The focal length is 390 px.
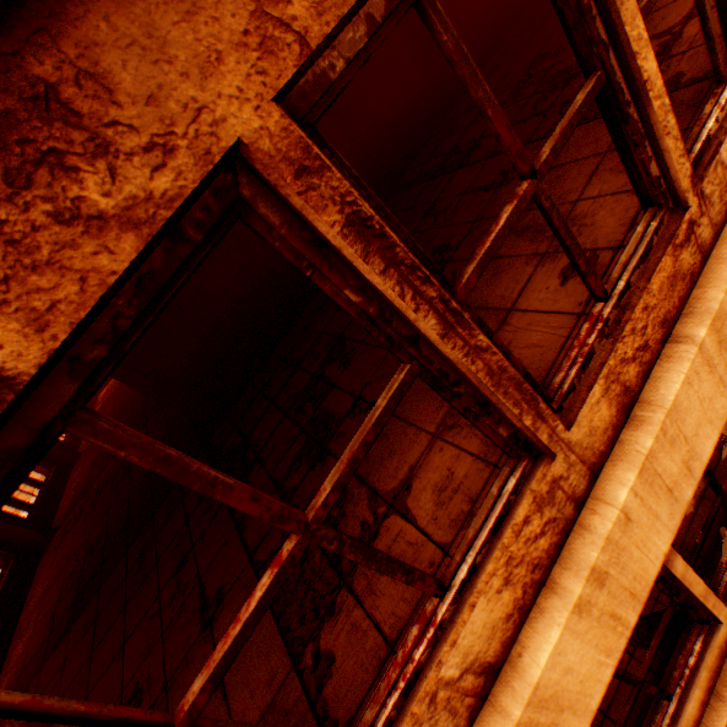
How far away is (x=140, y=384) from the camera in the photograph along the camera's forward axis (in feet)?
31.4

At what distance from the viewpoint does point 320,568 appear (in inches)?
111

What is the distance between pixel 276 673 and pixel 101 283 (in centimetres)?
278

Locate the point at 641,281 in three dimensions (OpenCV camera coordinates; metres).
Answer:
(1.28, -0.38, 1.77)

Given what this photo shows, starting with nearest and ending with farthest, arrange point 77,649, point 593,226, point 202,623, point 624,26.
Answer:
1. point 624,26
2. point 593,226
3. point 202,623
4. point 77,649

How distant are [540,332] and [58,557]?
32.4ft

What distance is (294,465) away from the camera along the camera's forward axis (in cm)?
382

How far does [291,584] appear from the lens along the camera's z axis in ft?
9.61

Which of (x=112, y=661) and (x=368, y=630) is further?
(x=112, y=661)

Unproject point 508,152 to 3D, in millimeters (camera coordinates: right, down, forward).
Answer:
(507, -737, 1341)

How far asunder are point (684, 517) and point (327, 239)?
482cm

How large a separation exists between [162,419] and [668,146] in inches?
362

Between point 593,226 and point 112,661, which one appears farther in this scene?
point 112,661

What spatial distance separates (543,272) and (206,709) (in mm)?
3941

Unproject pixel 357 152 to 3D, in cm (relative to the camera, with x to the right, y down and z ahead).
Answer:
(-13, -485, 888)

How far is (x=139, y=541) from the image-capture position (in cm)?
549

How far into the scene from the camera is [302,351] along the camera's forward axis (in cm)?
533

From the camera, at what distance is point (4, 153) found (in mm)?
671

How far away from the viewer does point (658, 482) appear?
1.85m

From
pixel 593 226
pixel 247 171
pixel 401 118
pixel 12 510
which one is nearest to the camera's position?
pixel 247 171

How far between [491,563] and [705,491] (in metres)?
3.84

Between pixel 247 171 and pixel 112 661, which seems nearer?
pixel 247 171

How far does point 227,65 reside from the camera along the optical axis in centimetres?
81
